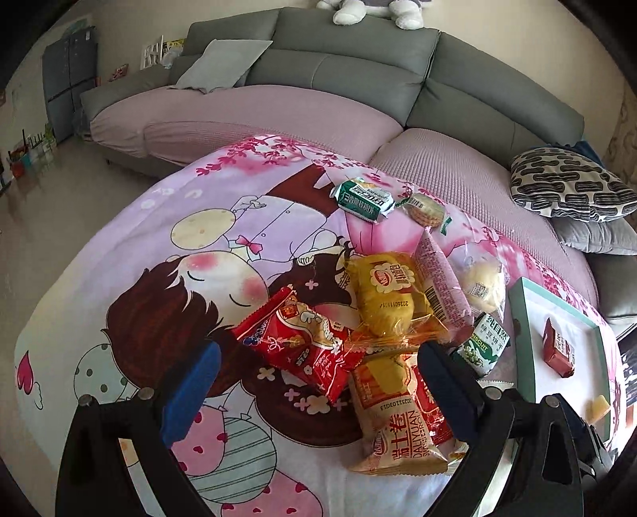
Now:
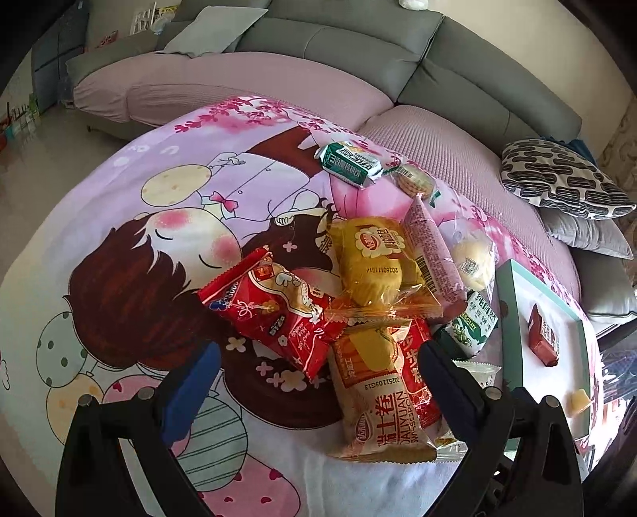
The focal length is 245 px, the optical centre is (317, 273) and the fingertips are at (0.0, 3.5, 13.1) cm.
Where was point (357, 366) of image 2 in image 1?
[373, 390]
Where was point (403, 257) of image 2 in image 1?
[413, 291]
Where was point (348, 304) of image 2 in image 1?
[366, 335]
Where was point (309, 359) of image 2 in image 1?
[331, 385]
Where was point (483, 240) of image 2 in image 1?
[493, 263]
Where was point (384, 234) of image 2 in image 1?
[396, 269]
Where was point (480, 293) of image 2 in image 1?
[491, 314]
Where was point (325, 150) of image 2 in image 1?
[339, 189]
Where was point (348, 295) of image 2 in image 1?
[366, 327]
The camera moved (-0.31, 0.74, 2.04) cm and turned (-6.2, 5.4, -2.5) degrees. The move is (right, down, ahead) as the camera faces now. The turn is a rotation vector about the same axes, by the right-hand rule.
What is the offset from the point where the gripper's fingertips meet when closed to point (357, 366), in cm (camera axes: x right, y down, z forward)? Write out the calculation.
Match in image 1: (373, 390)
Lens distortion: too large to triangulate
Depth ~ 13.0 cm
Right of the camera ~ 2.2 cm
Down from the camera ~ 5.3 cm
Offset = (right, down, depth) - fingertips = (2.2, 5.3, 13.0) - (0.0, 3.5, 13.1) = (2.2, 1.8, -0.1) cm
Between the fingers? maybe
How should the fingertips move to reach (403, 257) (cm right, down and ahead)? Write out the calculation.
Match in image 1: (413, 291)
Lens distortion: too large to triangulate
Depth ~ 15.1 cm
Right of the camera ~ 5.6 cm
Down from the camera ~ -1.1 cm
Offset = (right, down, depth) - fingertips = (5.6, -1.1, 15.1) - (0.0, 3.5, 13.1) = (5.6, -4.6, 2.0) cm
Between the fingers? no
